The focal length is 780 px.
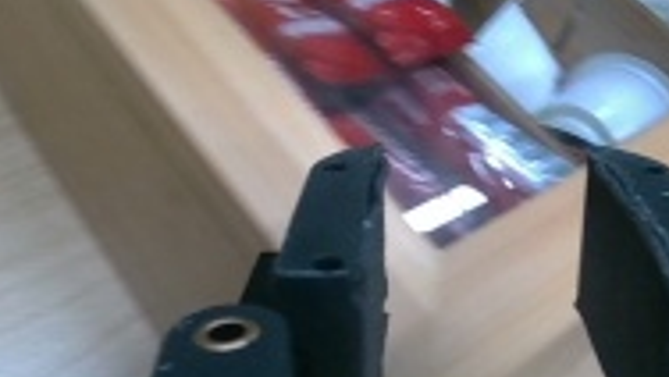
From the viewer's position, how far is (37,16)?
0.19m

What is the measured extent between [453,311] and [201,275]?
6.2 centimetres

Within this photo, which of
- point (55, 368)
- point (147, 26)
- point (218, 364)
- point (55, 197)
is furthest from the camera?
point (55, 197)

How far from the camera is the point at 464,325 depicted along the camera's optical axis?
0.419 ft

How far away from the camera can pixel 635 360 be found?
81 millimetres

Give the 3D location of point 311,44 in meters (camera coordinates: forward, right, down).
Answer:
(0.177, -0.005, -0.033)

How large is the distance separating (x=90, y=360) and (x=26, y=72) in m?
0.08

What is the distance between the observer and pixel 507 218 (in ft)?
0.47

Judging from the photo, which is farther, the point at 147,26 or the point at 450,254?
the point at 147,26

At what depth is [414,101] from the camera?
0.18m

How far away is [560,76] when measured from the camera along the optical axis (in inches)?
9.65

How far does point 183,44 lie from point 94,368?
93 millimetres

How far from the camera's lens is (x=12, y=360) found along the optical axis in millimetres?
201

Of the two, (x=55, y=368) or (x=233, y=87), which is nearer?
(x=233, y=87)

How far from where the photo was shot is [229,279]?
154 millimetres

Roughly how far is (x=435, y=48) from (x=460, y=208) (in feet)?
0.13

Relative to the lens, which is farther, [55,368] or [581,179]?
[55,368]

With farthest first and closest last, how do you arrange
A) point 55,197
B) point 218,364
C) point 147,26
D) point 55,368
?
1. point 55,197
2. point 55,368
3. point 147,26
4. point 218,364

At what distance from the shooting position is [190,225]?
160mm

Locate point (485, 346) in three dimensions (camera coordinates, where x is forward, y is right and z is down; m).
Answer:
(0.126, 0.025, 0.026)

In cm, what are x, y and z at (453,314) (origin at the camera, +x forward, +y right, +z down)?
(12.9, 2.0, 2.1)

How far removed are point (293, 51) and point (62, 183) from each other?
9.2 centimetres

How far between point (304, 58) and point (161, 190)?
4.2 centimetres
